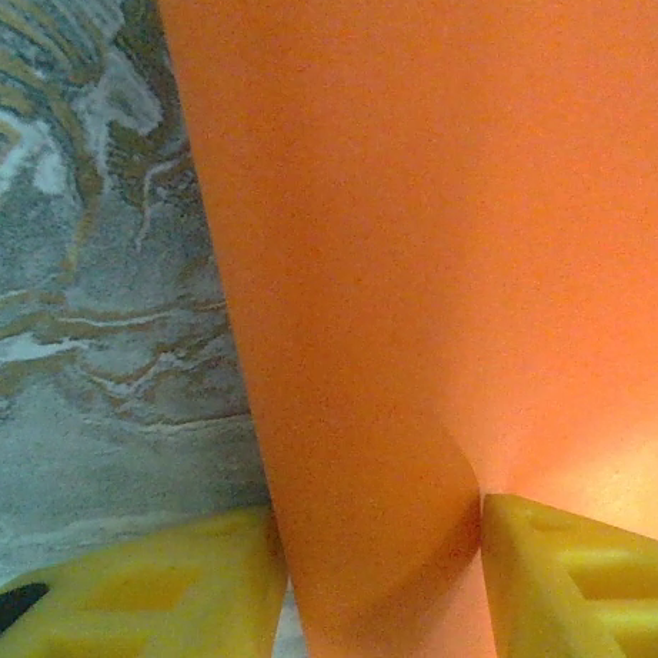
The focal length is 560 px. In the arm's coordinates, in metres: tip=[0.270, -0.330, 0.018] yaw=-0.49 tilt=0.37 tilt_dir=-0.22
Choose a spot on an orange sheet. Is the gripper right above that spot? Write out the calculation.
Orange sheet: at (471, 176)
Spot straight below the gripper: (377, 527)
Gap right in the image ≈ 0.013 m
Gap up in the image ≈ 0.057 m
Image right, in the arm's axes = (cos(yaw), sin(yaw)) = (cos(-0.49), sin(-0.49)) = (0.882, -0.471)
Image up, in the arm's axes = (-sin(yaw), cos(yaw)) = (0.471, 0.882)
Move = gap right × image right + gap up × image up = 0.013 × (0.882, -0.471) + 0.057 × (0.471, 0.882) = (0.038, 0.044) m
Goal = tip + move = (0.270, -0.330) + (0.038, 0.044) = (0.308, -0.286) m
Distance to move = √(0.038² + 0.044²) = 0.058 m
Lined up (within 0.02 m)? 0.058 ≥ 0.02, so no
